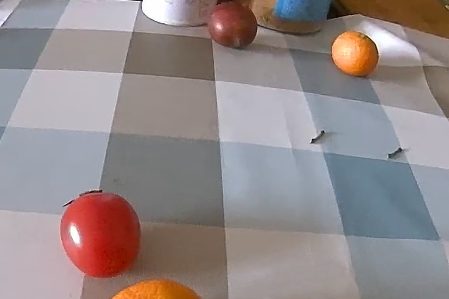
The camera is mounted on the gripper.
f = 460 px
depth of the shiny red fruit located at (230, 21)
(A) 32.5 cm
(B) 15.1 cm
(A) 32.5 cm
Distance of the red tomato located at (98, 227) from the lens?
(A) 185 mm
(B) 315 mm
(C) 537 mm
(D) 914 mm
(A) 185 mm
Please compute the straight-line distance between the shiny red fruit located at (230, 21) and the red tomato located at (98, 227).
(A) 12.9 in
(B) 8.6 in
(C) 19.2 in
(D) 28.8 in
(B) 8.6 in
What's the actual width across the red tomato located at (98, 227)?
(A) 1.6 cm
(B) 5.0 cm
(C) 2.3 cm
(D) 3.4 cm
(D) 3.4 cm
